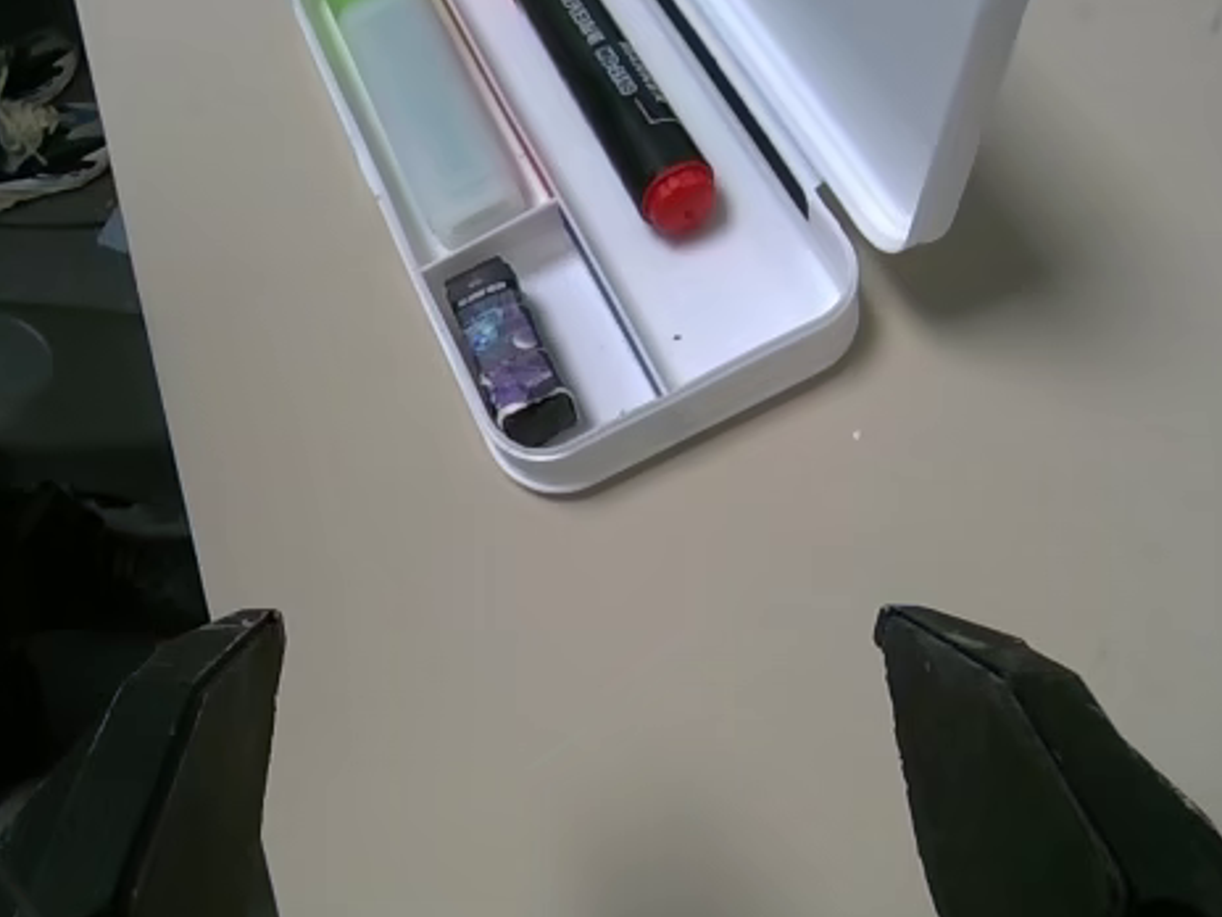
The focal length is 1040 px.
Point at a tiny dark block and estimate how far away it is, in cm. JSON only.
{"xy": [509, 354], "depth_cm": 22.8}
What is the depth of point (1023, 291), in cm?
21.6
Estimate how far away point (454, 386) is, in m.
0.246
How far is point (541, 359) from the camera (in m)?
0.226
